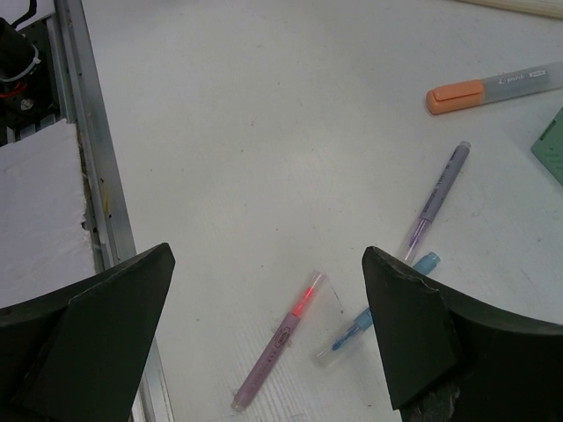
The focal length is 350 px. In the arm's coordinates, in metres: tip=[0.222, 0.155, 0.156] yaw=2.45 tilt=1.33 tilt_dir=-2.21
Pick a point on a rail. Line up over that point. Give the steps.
Rail: at (88, 158)
Going straight down, the gripper lands at: (308, 309)
Offset right in the picture ≈ -0.256 m
Offset up in the picture ≈ 0.181 m
Picture right, in the arm's axes = (cos(yaw), sin(yaw)) = (cos(2.45), sin(2.45)) = (-0.770, 0.638)
Picture up, in the arm's axes = (-sin(yaw), cos(yaw)) = (-0.638, -0.770)
Move = offset right × picture right + offset up × picture up = -0.256 × (-0.770, 0.638) + 0.181 × (-0.638, -0.770) = (0.082, -0.303) m
New position = tip + move = (0.222, 0.155) + (0.082, -0.303) = (0.304, -0.148) m
Length of the move = √(0.082² + (-0.303)²) = 0.314 m
Lined up before moving (within 0.02 m)? 0.314 ≥ 0.02, so no
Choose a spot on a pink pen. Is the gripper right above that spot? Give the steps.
Pink pen: at (281, 338)
Going straight down, the gripper lands at: (308, 309)
Offset right in the picture ≈ -0.020 m
Offset up in the picture ≈ -0.022 m
Picture right, in the arm's axes = (cos(yaw), sin(yaw)) = (cos(2.45), sin(2.45)) = (-0.770, 0.638)
Picture up, in the arm's axes = (-sin(yaw), cos(yaw)) = (-0.638, -0.770)
Move = offset right × picture right + offset up × picture up = -0.020 × (-0.770, 0.638) + (-0.022) × (-0.638, -0.770) = (0.029, 0.004) m
New position = tip + move = (0.222, 0.155) + (0.029, 0.004) = (0.251, 0.159) m
Length of the move = √(0.029² + 0.004²) = 0.029 m
Lined up (within 0.02 m)? 0.029 ≥ 0.02, so no
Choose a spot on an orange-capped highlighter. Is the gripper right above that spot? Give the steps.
Orange-capped highlighter: at (493, 88)
Going straight down, the gripper lands at: (308, 309)
Offset right in the picture ≈ 0.171 m
Offset up in the picture ≈ 0.182 m
Picture right, in the arm's axes = (cos(yaw), sin(yaw)) = (cos(2.45), sin(2.45)) = (-0.770, 0.638)
Picture up, in the arm's axes = (-sin(yaw), cos(yaw)) = (-0.638, -0.770)
Move = offset right × picture right + offset up × picture up = 0.171 × (-0.770, 0.638) + 0.182 × (-0.638, -0.770) = (-0.248, -0.031) m
New position = tip + move = (0.222, 0.155) + (-0.248, -0.031) = (-0.026, 0.124) m
Length of the move = √((-0.248)² + (-0.031)²) = 0.250 m
Lined up (within 0.02 m)? 0.250 ≥ 0.02, so no
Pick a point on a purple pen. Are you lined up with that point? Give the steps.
Purple pen: at (435, 198)
Going straight down, the gripper lands at: (308, 309)
Offset right in the picture ≈ 0.107 m
Offset up in the picture ≈ 0.084 m
Picture right, in the arm's axes = (cos(yaw), sin(yaw)) = (cos(2.45), sin(2.45)) = (-0.770, 0.638)
Picture up, in the arm's axes = (-sin(yaw), cos(yaw)) = (-0.638, -0.770)
Move = offset right × picture right + offset up × picture up = 0.107 × (-0.770, 0.638) + 0.084 × (-0.638, -0.770) = (-0.136, 0.004) m
New position = tip + move = (0.222, 0.155) + (-0.136, 0.004) = (0.086, 0.159) m
Length of the move = √((-0.136)² + 0.004²) = 0.136 m
Lined up (within 0.02 m)? 0.136 ≥ 0.02, so no
